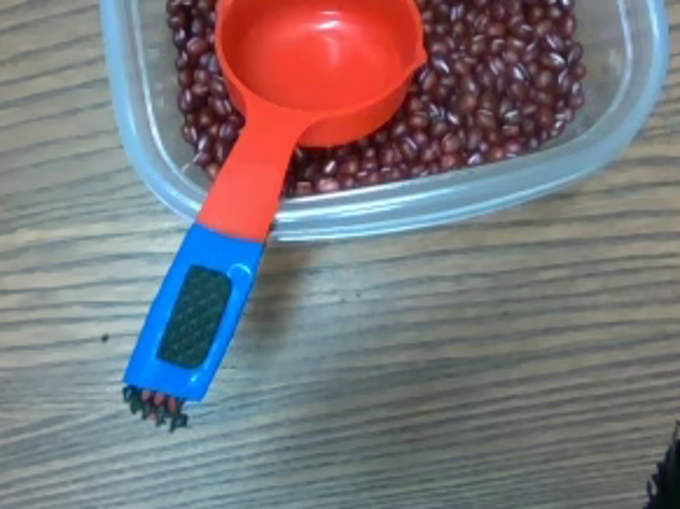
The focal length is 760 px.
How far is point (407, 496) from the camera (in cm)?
27.5
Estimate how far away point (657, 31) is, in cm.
21.0
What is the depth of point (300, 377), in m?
0.28
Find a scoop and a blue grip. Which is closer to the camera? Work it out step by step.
Scoop: at (321, 47), depth ~ 26.1 cm
Blue grip: at (211, 274), depth ~ 20.0 cm
Comparison: 20.0 < 26.1
Answer: blue grip
